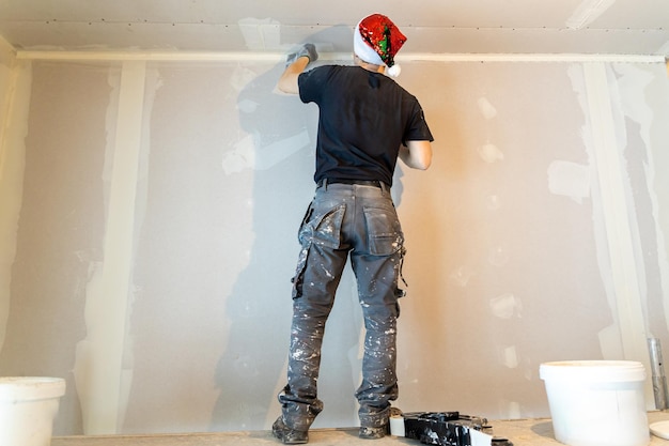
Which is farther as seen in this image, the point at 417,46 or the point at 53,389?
the point at 417,46

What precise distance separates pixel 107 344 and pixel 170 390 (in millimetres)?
345

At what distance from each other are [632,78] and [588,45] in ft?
1.05

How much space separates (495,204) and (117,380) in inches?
75.5

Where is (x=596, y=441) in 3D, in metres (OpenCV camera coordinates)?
(0.84, 0.70, 1.52)

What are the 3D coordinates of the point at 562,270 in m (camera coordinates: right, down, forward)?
(1.10, 0.23, 2.29)

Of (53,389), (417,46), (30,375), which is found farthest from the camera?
(417,46)

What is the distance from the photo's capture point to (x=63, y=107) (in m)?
2.33

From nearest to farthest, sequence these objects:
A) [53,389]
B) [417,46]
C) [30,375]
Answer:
[53,389]
[30,375]
[417,46]

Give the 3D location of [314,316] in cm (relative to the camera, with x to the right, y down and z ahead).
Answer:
(-7, 33, 167)

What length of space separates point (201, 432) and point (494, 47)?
2.31 meters

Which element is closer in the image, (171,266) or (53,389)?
(53,389)

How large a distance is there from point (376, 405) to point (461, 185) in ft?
3.87

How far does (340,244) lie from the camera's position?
66.6 inches

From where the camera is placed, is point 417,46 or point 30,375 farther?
point 417,46

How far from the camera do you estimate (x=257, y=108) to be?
2383mm

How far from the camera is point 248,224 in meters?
2.26

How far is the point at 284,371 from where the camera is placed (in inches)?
82.9

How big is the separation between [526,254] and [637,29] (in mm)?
1246

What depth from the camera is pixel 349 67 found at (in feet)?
6.14

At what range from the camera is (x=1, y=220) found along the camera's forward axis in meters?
2.20

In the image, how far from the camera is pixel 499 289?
2.25 metres

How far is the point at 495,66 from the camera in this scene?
2518 millimetres
